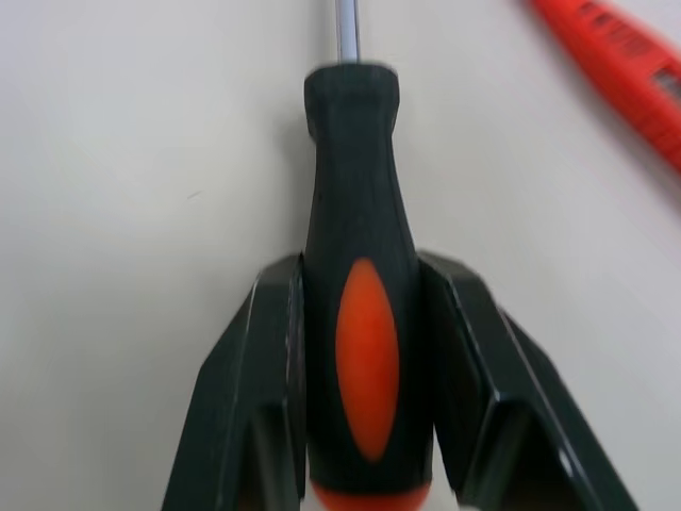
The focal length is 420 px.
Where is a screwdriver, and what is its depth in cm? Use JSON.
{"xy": [369, 415], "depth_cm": 7.1}
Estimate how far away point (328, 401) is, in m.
0.073
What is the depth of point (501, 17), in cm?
12.3
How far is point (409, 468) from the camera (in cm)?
7.2
